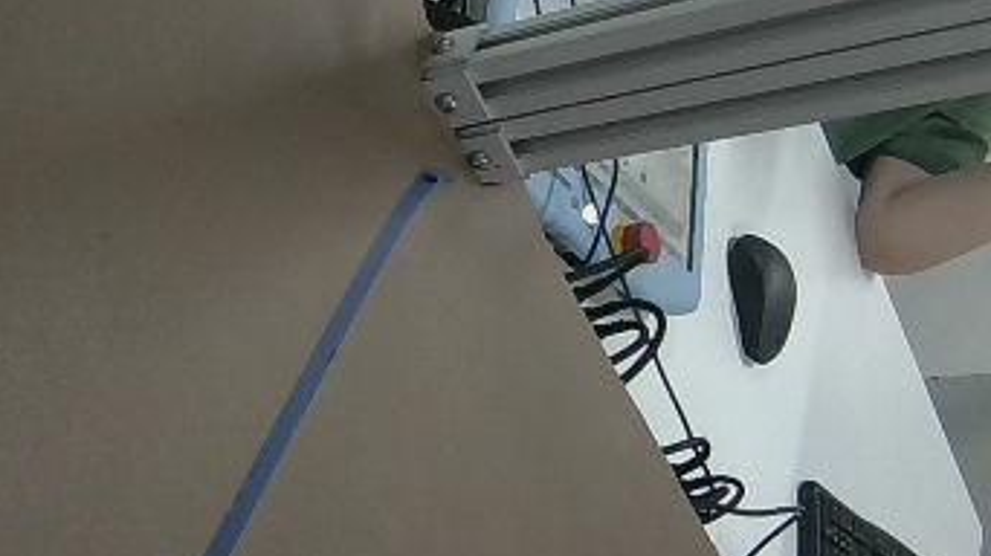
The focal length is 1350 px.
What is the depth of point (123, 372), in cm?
41.9
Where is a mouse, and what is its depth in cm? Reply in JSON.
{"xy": [760, 276], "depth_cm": 111.2}
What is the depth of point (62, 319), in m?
0.403
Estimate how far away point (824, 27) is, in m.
0.490
